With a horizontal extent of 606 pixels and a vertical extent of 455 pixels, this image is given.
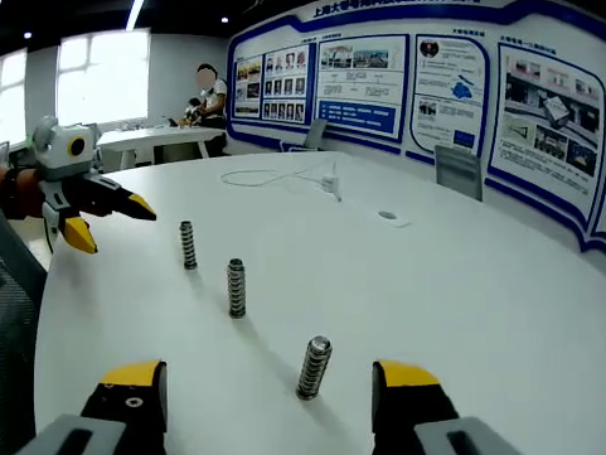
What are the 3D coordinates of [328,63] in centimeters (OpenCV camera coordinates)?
(33.1, -182.9, 256.8)

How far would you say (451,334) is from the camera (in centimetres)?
23.6

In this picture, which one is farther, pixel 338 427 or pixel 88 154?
pixel 88 154

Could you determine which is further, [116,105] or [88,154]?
[116,105]

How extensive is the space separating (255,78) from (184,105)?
53.85 inches

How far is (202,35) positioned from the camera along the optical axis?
3.644 metres

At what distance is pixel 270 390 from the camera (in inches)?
6.64

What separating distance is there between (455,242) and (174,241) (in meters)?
0.499

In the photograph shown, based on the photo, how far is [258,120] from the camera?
382.8 centimetres

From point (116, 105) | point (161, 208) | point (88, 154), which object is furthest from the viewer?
point (116, 105)

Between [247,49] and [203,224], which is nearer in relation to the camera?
[203,224]

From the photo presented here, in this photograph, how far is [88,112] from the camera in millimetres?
2930

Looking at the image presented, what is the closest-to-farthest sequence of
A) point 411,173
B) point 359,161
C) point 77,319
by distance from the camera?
point 77,319, point 359,161, point 411,173

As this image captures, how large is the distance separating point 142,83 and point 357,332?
4805mm

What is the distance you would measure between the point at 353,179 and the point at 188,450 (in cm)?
79.2

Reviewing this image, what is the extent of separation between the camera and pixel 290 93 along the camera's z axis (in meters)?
3.161

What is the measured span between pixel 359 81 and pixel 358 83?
3.1 cm

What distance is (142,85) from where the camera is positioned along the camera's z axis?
132.53 inches

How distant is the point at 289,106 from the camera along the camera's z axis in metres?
3.247

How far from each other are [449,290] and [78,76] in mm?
4994

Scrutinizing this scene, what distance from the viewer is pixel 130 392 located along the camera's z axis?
0.198 ft

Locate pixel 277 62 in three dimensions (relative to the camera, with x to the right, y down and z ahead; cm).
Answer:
(-28.1, -229.8, 317.6)

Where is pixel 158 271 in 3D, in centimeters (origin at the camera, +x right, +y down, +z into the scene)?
(-17.2, 5.2, 28.1)
